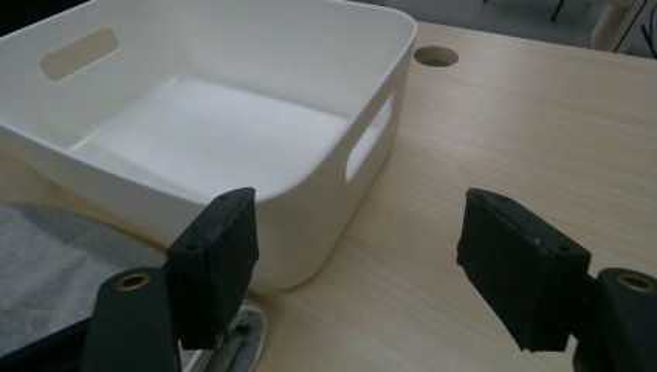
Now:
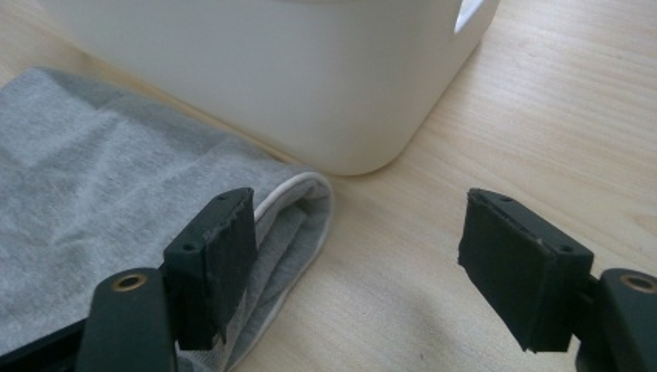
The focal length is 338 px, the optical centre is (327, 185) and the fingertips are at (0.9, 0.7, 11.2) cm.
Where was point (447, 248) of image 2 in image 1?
[362, 346]
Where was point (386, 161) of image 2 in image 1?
[311, 275]
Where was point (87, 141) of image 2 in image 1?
[58, 280]
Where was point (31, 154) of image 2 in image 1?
[5, 295]
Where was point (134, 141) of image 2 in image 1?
[99, 279]
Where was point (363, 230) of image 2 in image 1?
[294, 335]
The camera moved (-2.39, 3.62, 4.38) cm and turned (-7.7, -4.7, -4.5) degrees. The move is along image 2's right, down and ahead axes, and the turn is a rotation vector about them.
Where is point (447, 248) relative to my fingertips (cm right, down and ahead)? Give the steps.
Same point in image 1: (362, 346)
Lens distortion: small
With the camera's turn undone = (362, 346) rotated by (7.7, 4.7, 4.5) degrees = (377, 298)
Disparity in x = 377 - 447 = -70 px
Pixels from centre = 377 - 327 = 50 px
Depth = (focal length · move right - pixels from centre · move ahead) / disparity = (338 · (-2.39) - 50 · 4.38) / (-70) = (-807.82 - 219) / (-70) = -1026.82 / (-70) = 14.7 cm
Right of the camera = (x - centre x) · depth / focal length = (447 - 327) · 14.7 / 338 = 5.2 cm
Down from the camera = (y - centre y) · depth / focal length = (248 - 185) · 14.7 / 338 = 2.7 cm
Offset = (right, down, depth) - fingertips = (5.2, 2.7, 14.7) - (0.9, 0.7, 11.2) = (4.3, 2.0, 3.5) cm
Between the fingers? no
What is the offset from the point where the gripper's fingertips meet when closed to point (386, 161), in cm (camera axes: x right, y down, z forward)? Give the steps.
Same point in image 1: (311, 275)
Lens distortion: small
With the camera's turn undone = (311, 275) rotated by (7.7, 4.7, 4.5) degrees = (334, 227)
Disparity in y = 227 - 161 = 66 px
Pixels from centre = 227 - 185 = 42 px
Depth = (focal length · move down - pixels from centre · move ahead) / disparity = (338 · 3.62 - 42 · 4.38) / 66 = (1223.56 - 183.96) / 66 = 1039.6 / 66 = 15.8 cm
Right of the camera = (x - centre x) · depth / focal length = (386 - 327) · 15.8 / 338 = 2.8 cm
Down from the camera = (y - centre y) · depth / focal length = (161 - 185) · 15.8 / 338 = -1.1 cm
Offset = (right, down, depth) - fingertips = (2.8, -1.1, 15.8) - (0.9, 0.7, 11.2) = (1.9, -1.8, 4.6) cm
Between the fingers? no
